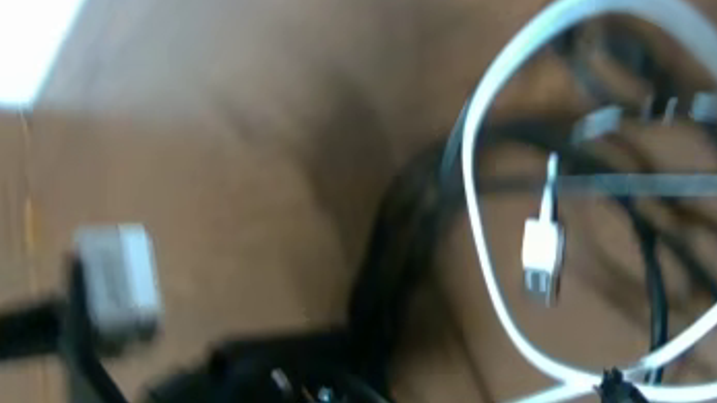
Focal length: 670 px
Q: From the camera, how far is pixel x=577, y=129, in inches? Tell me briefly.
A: Pixel x=577, y=129 has a depth from the camera of 8.4 in.
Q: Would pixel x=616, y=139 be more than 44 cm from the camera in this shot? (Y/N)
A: N
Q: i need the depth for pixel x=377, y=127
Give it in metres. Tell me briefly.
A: Pixel x=377, y=127 appears at a camera distance of 0.306 m.
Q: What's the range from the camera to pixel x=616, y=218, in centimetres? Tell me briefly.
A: The range from the camera to pixel x=616, y=218 is 20.2 cm.
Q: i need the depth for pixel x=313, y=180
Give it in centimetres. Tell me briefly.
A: From where the picture was taken, pixel x=313, y=180 is about 35.0 cm away.
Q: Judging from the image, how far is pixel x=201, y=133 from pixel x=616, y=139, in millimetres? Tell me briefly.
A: The vector from pixel x=201, y=133 to pixel x=616, y=139 has a length of 324 mm.
